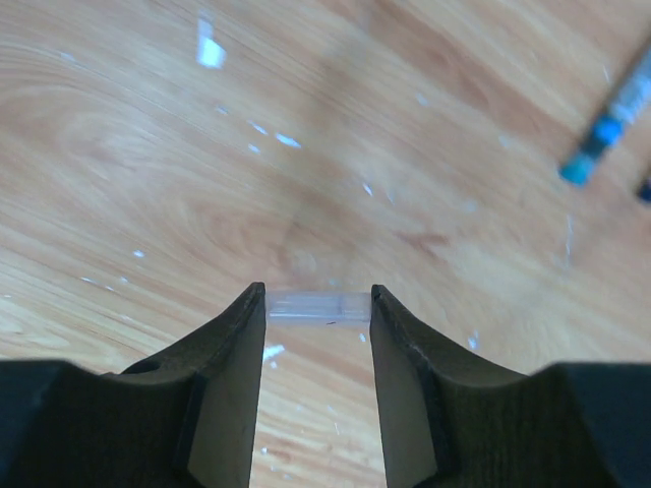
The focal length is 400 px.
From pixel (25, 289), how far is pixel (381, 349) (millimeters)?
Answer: ~152 mm
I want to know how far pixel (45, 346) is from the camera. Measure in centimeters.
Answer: Its depth is about 17.8 cm.
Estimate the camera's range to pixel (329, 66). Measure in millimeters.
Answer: About 145 mm from the camera.
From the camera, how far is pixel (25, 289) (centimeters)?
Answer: The depth is 16.7 cm.
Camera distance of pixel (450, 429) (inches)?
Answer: Pixel (450, 429) sits about 2.4 in away.
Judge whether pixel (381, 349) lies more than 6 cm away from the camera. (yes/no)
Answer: Yes.
